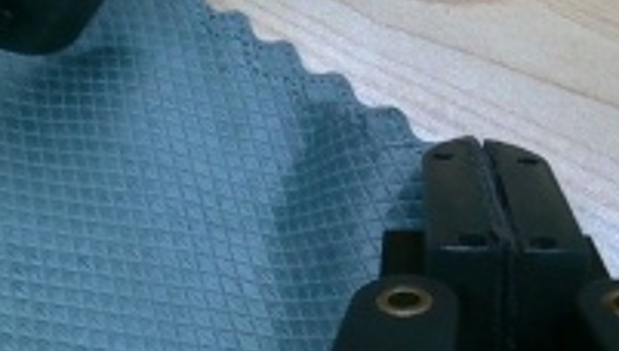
the cloth seen at (66, 254) range from camera (meters) = 0.111
the spot at (466, 250) range from camera (meters) = 0.075
the spot at (327, 84) range from camera (meters) = 0.130
